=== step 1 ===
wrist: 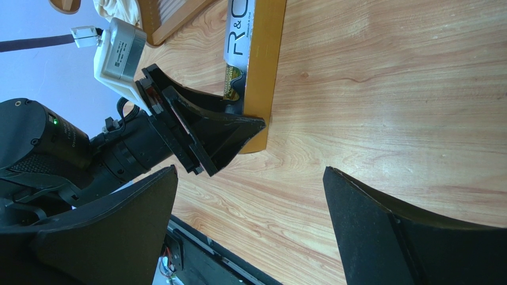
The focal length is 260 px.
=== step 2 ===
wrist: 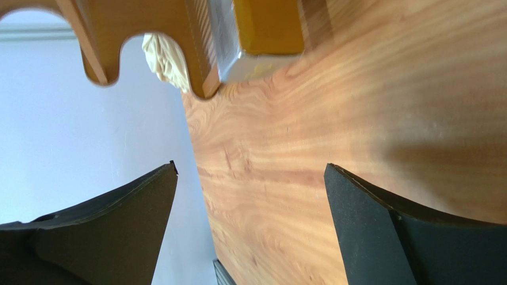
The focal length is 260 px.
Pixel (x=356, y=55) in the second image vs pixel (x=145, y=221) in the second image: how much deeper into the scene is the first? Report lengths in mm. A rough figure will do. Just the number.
40
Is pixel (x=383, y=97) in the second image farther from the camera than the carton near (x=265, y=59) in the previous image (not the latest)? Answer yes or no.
no
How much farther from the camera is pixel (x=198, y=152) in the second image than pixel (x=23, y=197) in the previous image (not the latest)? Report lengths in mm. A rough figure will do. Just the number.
450
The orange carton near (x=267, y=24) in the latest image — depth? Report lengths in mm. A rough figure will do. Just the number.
136
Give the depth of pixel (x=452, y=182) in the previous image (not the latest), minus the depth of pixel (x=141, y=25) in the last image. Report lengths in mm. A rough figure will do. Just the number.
-154
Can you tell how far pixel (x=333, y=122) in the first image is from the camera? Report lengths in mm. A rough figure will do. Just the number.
245
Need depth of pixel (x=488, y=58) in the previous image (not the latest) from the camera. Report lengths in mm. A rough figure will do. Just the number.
157
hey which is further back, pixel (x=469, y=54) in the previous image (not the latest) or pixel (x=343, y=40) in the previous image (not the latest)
pixel (x=343, y=40) in the previous image (not the latest)
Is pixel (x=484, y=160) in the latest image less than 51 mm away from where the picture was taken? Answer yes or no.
no
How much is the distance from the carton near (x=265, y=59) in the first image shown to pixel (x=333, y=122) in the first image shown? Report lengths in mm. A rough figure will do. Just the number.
97
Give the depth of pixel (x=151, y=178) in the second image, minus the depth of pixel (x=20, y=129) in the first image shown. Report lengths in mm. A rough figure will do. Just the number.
-51
